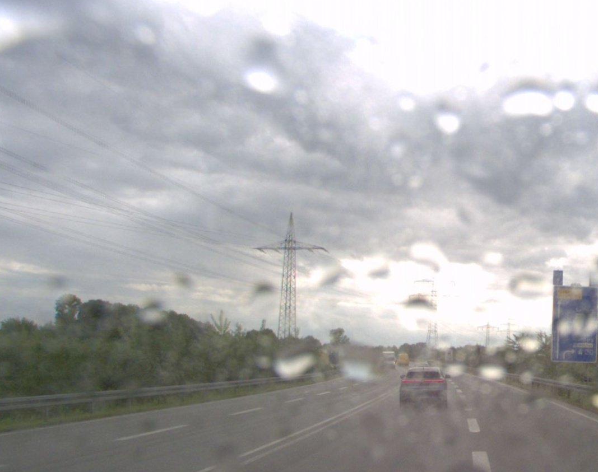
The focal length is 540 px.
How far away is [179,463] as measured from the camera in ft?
30.6

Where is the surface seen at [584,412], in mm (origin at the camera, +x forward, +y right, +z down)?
(14414, 8519, 5042)

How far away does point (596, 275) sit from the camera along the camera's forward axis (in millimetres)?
29730

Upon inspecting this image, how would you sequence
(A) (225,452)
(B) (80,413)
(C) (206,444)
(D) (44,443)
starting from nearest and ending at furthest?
(A) (225,452) → (C) (206,444) → (D) (44,443) → (B) (80,413)

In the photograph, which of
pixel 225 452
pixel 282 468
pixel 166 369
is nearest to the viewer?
pixel 282 468

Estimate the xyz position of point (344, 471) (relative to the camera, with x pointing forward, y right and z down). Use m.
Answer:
(7.59, 0.59, 3.30)

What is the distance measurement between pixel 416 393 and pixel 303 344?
46822 mm

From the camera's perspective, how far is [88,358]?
1116 inches

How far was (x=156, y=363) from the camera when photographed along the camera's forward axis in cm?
3428

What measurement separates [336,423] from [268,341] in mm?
35498

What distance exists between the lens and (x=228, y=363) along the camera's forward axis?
3920cm

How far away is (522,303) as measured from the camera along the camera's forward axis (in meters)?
30.8

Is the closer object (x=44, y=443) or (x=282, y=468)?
(x=282, y=468)

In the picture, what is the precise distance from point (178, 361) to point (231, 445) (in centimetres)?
2380

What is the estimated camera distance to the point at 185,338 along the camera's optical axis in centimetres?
3849

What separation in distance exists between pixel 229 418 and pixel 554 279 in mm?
21968

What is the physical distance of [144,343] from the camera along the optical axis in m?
36.8

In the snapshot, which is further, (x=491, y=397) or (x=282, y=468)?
(x=491, y=397)

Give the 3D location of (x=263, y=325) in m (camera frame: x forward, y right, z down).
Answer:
(49.74, -2.77, 7.54)

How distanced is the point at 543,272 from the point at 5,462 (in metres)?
28.1

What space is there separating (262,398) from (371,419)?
530 inches

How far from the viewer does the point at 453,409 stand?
17.5m
